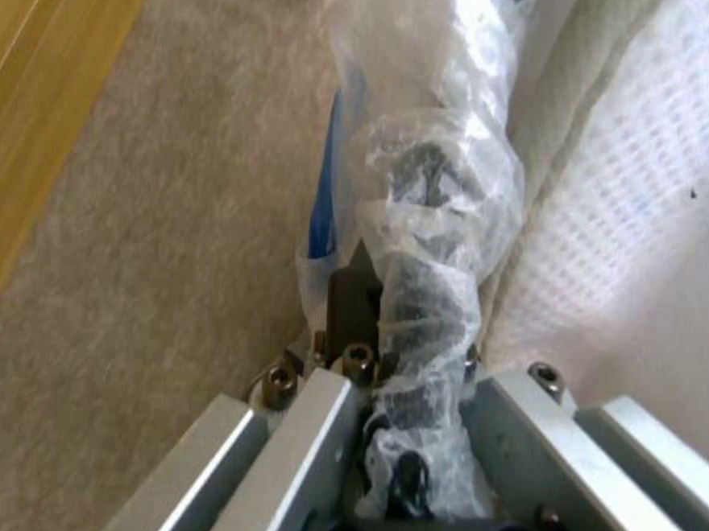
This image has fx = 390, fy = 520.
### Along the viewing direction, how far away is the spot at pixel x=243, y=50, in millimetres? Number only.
391

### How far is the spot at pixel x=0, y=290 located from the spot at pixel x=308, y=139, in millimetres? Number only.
280

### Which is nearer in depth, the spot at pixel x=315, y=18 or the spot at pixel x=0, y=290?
spot at pixel x=0, y=290

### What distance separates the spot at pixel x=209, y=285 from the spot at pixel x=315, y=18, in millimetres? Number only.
241

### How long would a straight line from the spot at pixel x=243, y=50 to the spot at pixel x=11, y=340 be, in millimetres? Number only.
281

